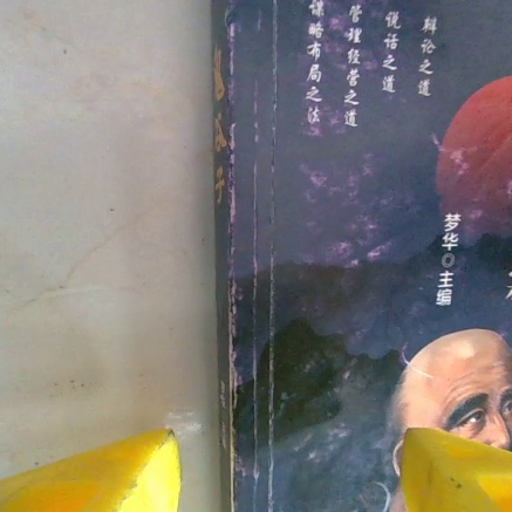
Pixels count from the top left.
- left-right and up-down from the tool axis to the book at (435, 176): 3 cm right; 5 cm up.
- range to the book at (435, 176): 10 cm.
